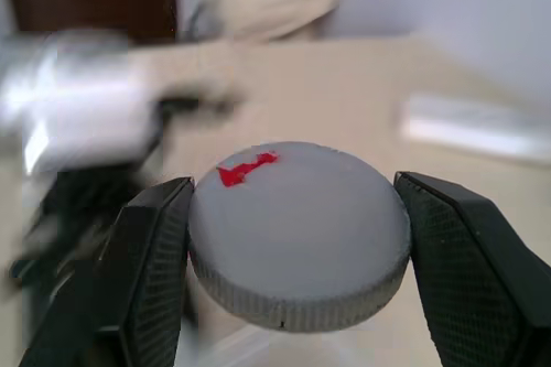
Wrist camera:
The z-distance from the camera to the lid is 9.0 centimeters.
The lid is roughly 4.6 centimeters across.
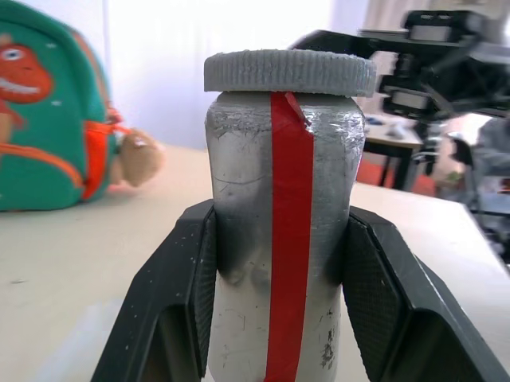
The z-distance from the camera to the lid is 7.0 centimeters.
